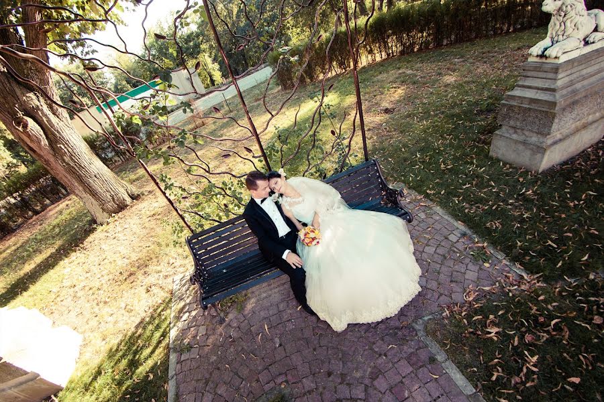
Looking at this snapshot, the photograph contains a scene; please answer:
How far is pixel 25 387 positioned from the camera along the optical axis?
12.0 ft

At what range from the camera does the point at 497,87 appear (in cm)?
729

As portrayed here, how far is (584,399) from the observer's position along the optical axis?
2508 millimetres

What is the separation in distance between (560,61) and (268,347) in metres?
5.34

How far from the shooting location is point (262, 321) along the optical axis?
12.6 feet

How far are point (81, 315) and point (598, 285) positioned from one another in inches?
293

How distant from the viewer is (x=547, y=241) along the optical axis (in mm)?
3730

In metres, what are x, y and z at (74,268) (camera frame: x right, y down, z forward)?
(-5.02, 1.49, 6.36)

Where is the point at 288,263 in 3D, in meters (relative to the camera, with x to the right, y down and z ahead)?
(-0.16, 0.77, 3.56)

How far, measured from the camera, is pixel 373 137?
7.32 metres

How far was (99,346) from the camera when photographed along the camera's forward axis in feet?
14.4

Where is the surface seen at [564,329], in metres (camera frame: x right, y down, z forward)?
(2.66, 1.30, 2.92)

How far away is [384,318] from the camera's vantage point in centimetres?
344

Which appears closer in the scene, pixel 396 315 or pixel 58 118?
pixel 396 315

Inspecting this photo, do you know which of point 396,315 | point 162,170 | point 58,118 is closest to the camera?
point 396,315

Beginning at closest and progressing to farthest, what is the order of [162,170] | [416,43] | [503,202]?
[503,202] → [162,170] → [416,43]

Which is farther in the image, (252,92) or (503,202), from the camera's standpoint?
(252,92)

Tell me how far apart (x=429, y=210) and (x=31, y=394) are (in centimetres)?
615

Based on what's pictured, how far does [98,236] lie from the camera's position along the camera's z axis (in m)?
7.14

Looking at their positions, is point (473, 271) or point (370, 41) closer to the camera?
point (473, 271)

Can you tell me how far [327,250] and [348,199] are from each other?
1.18 metres

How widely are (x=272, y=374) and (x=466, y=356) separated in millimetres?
2063

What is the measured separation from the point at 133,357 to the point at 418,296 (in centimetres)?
396
